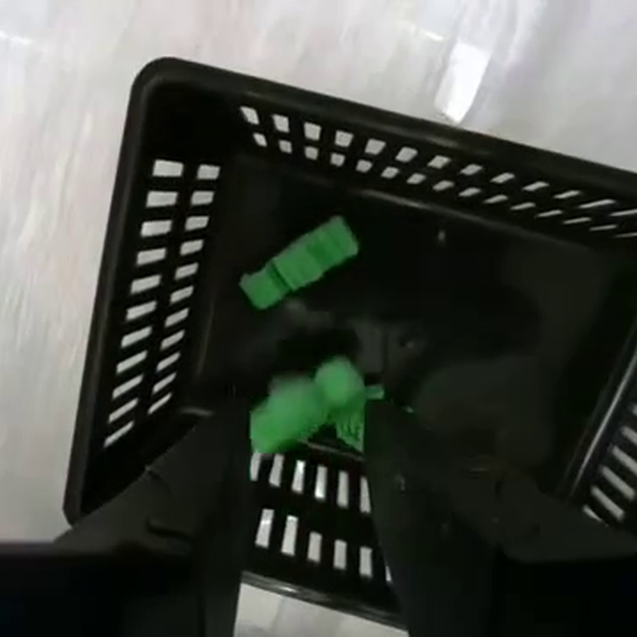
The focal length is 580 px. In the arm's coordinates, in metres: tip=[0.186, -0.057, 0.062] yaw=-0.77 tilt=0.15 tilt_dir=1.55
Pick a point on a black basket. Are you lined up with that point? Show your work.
Black basket: at (160, 266)
Going straight down, the gripper lands at: (314, 330)
Gap right in the picture ≈ -0.039 m
Gap up in the picture ≈ 0.025 m
Picture right, in the arm's axes = (cos(yaw), sin(yaw)) = (cos(-0.77), sin(-0.77)) = (0.718, -0.696)
Picture up, in the arm's axes = (-sin(yaw), cos(yaw)) = (0.696, 0.718)
Move = gap right × picture right + gap up × picture up = -0.039 × (0.718, -0.696) + 0.025 × (0.696, 0.718) = (-0.011, 0.045) m
Goal = tip + move = (0.186, -0.057) + (-0.011, 0.045) = (0.175, -0.012) m
Distance to move = √((-0.011)² + 0.045²) = 0.046 m
Lined up (within 0.02 m)? 0.046 ≥ 0.02, so no
